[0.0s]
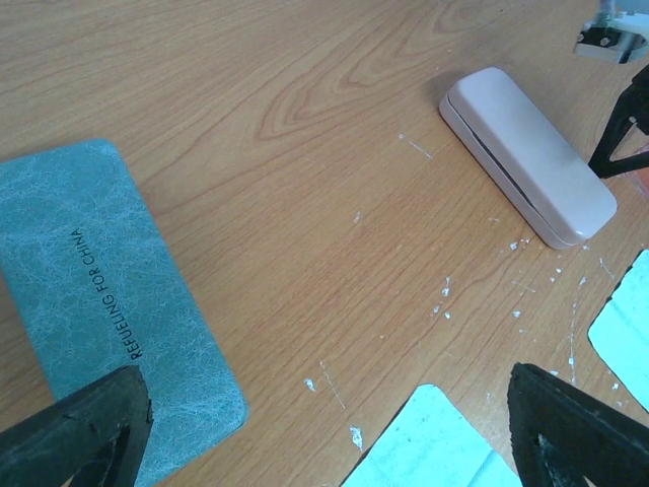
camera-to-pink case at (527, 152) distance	315 millimetres
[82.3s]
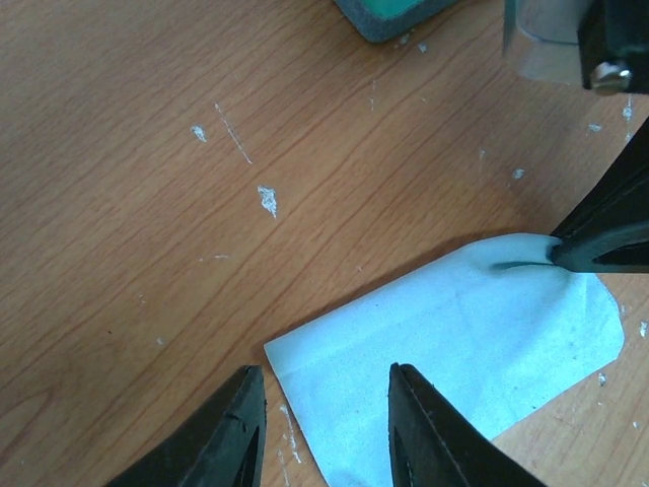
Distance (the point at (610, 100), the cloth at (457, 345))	142 millimetres
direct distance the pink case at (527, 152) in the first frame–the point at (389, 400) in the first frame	223 millimetres
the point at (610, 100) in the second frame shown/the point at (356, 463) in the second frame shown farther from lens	the point at (610, 100) in the second frame shown
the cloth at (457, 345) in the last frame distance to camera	153 millimetres
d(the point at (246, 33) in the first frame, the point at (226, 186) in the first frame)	141 millimetres
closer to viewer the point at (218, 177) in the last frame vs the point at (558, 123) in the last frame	the point at (218, 177) in the last frame
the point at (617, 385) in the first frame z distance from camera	289 millimetres
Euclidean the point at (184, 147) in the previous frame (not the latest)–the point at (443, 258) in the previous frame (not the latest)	193 millimetres
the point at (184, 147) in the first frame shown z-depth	254 millimetres
